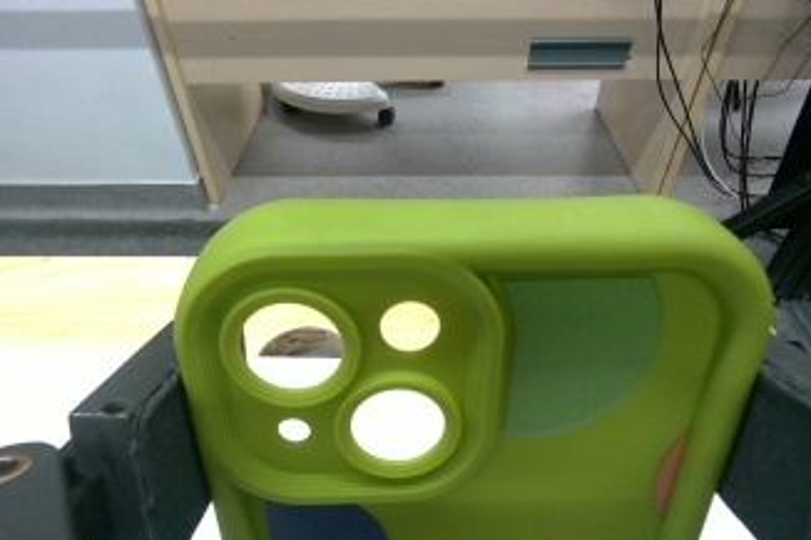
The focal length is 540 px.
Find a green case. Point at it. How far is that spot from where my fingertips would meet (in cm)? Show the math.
Where the fingertips would meet: pixel (449, 329), depth: about 11.2 cm
Green case: pixel (491, 456), depth: about 7.8 cm
Ahead = object depth - fingertip depth = 7.8 - 11.2 = -3.4 cm
Right of the fingertips: about 0.3 cm
Down from the fingertips: about 1.6 cm
Total distance = sqrt(ahead^2 + right^2 + down^2) = sqrt((-3.4)^2 + 0.3^2 + 1.6^2) = 3.8 cm
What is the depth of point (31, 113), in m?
1.268
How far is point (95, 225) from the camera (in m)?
1.413
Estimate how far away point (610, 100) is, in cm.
168.6
